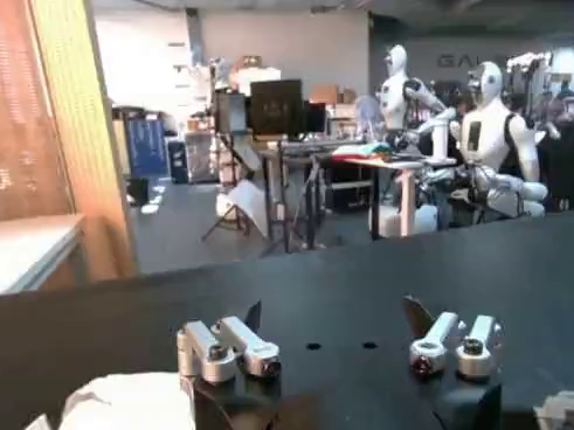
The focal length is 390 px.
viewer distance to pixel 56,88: 1252 millimeters.
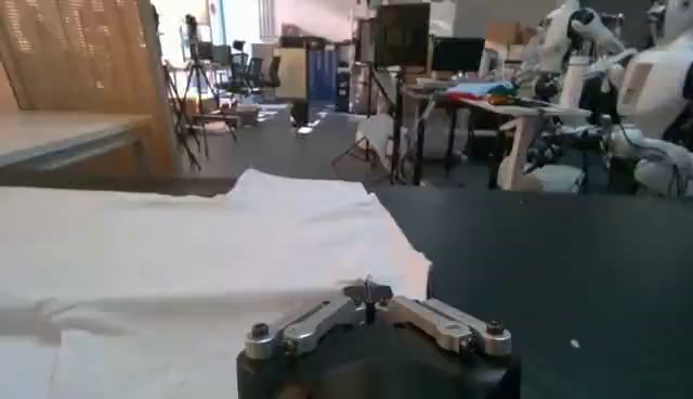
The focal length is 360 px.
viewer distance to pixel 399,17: 2032 millimeters.
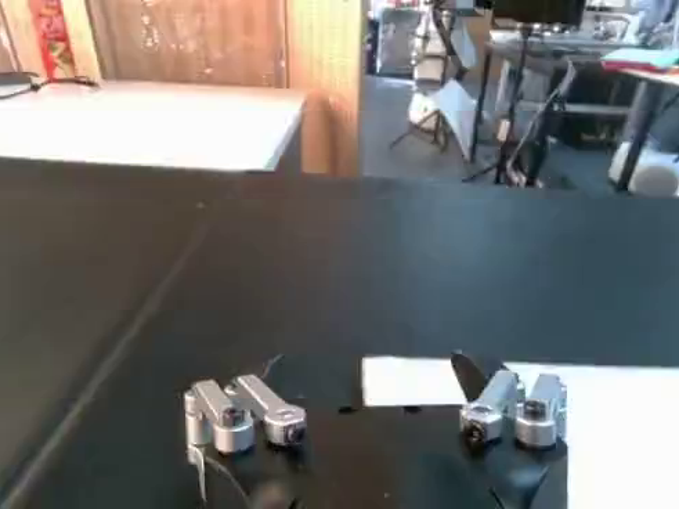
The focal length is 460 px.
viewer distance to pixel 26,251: 430 millimeters.
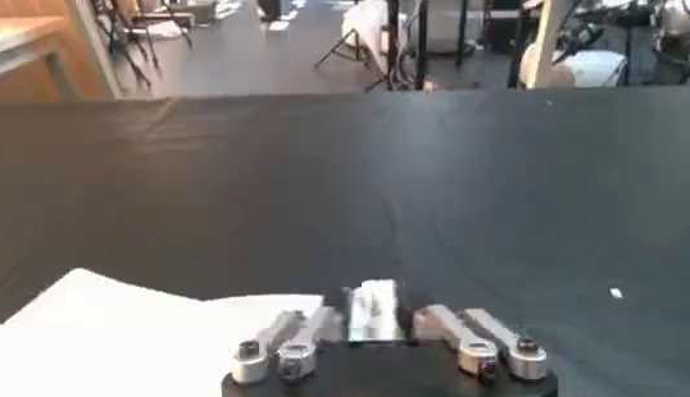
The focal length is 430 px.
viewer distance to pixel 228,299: 233 millimeters.
